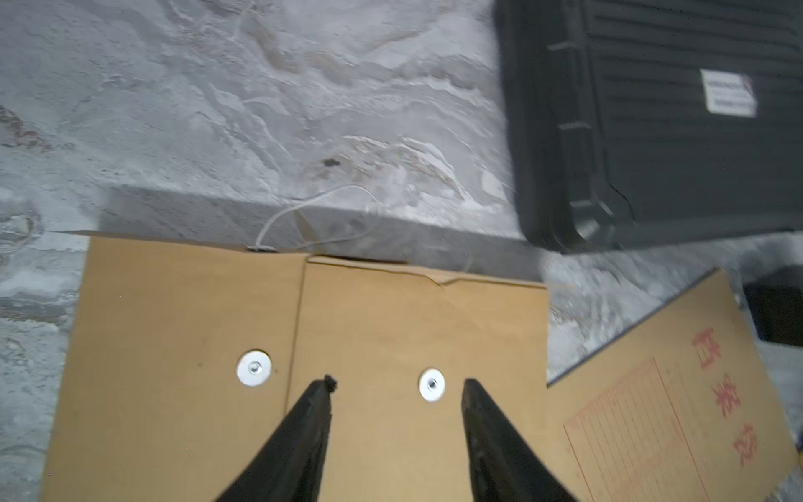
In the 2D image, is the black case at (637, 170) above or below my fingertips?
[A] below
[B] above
[B]
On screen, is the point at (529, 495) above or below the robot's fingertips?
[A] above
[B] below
[B]
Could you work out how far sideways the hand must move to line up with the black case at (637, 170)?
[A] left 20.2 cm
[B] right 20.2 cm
[B]
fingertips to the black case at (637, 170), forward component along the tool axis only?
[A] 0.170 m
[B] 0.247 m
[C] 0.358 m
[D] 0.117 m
[A]
